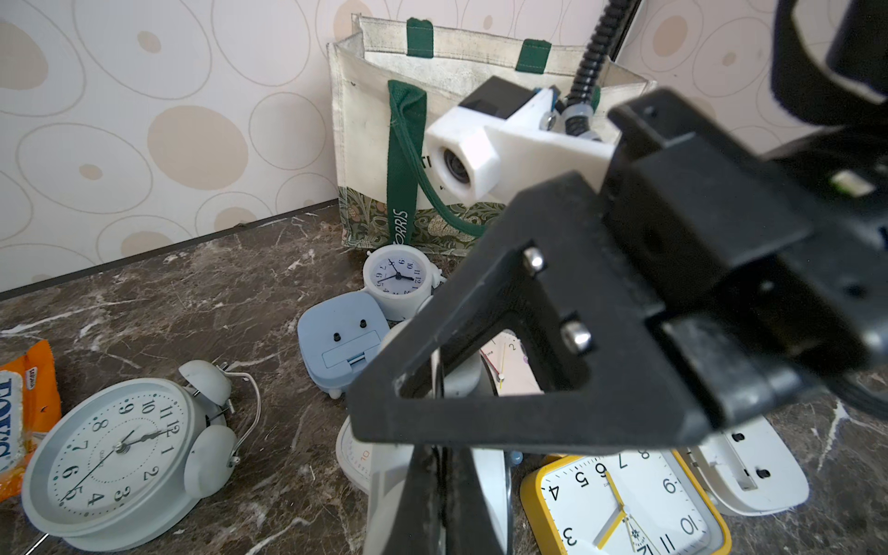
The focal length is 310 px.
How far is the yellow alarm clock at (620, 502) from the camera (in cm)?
26.2
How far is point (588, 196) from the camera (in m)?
0.082
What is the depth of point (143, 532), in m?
0.235
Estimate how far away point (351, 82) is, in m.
0.305
